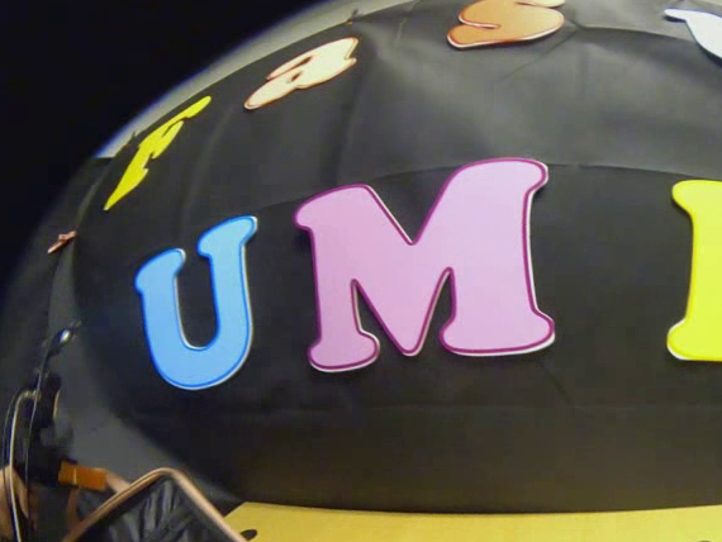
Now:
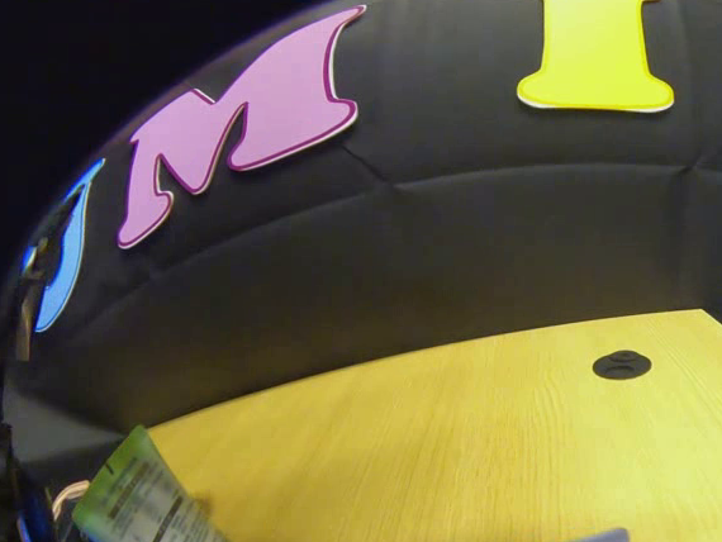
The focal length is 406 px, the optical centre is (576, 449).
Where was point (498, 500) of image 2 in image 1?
out of view
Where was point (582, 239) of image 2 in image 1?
[687, 455]
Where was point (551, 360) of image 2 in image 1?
[658, 540]
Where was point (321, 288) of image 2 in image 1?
[497, 459]
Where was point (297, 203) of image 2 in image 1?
[492, 393]
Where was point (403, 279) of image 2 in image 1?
[562, 466]
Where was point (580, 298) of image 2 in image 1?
[677, 492]
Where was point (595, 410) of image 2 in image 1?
out of view
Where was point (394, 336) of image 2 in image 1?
[543, 500]
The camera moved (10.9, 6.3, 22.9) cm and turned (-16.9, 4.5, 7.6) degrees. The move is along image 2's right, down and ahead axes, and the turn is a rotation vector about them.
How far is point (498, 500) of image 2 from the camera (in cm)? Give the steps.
In image 1: out of view, so can't triangulate
Estimated depth ≈ 25.4 cm
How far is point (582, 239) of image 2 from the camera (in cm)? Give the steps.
In image 1: (687, 455)
Lens distortion: too large to triangulate
Estimated depth ≈ 38.4 cm
